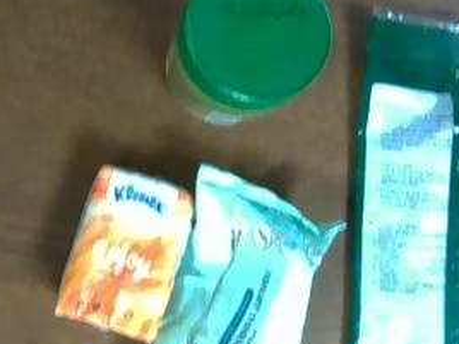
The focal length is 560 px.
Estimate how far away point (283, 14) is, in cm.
24.5
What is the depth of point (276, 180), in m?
0.320
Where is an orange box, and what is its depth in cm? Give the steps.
Location: (136, 223)
Edges: (103, 327), (150, 179)
Span in pixels = sqrt((150 - 103)**2 + (327 - 179)**2) = 155 px
Physical span ~ 7.4 cm
Depth = focal length * physical span / span in pixels = 560 * 7.4 / 155 = 26.7 cm
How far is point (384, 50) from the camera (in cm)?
34.0
